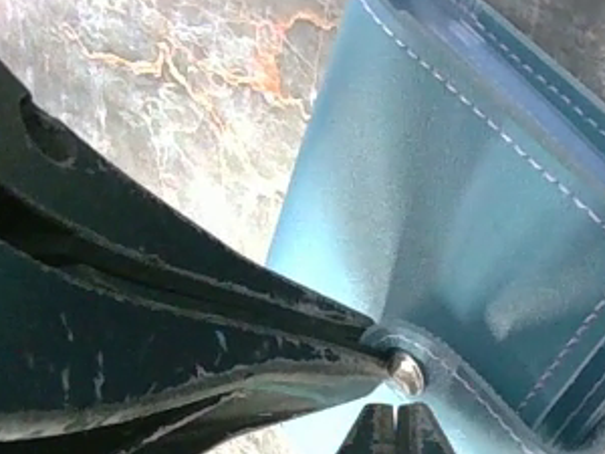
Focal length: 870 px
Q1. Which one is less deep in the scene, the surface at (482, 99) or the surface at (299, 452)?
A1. The surface at (482, 99).

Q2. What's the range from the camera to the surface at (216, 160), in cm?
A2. Around 23.3cm.

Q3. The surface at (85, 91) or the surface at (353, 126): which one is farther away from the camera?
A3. The surface at (85, 91).

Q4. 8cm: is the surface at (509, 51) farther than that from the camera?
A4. Yes.

